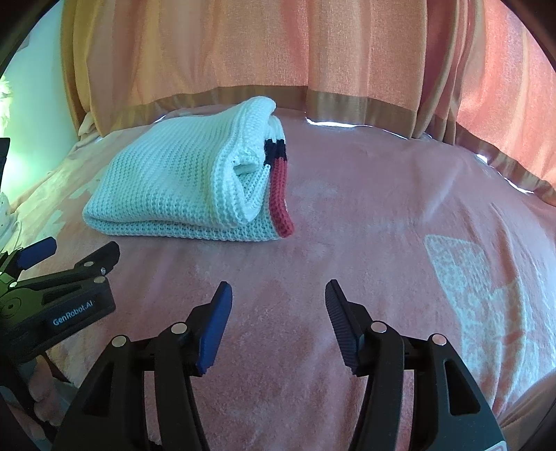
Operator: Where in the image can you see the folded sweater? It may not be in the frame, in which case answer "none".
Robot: (x=181, y=194)
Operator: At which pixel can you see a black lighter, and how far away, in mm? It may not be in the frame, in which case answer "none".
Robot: none
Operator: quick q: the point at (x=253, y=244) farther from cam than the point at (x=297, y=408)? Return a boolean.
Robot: true
